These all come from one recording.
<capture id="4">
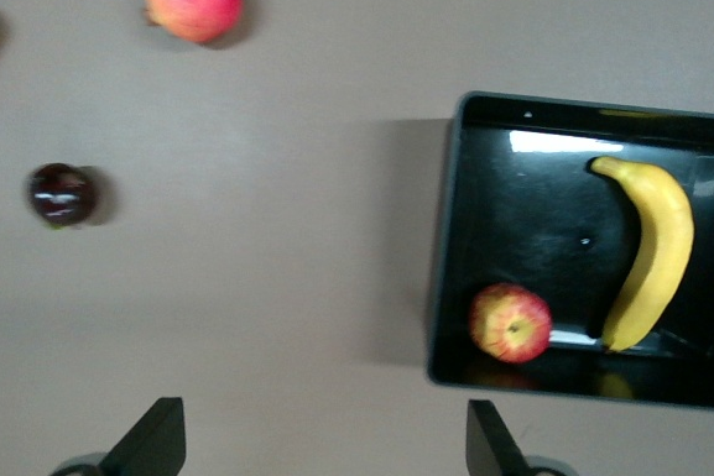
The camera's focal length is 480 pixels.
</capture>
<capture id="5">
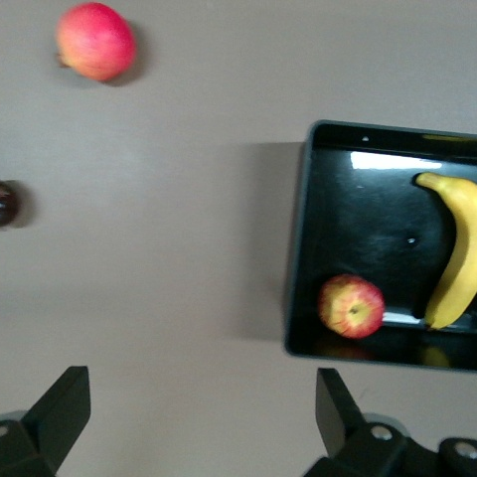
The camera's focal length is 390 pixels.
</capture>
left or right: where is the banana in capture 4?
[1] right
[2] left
[1] right
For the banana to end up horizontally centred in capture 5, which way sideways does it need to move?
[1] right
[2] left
[2] left
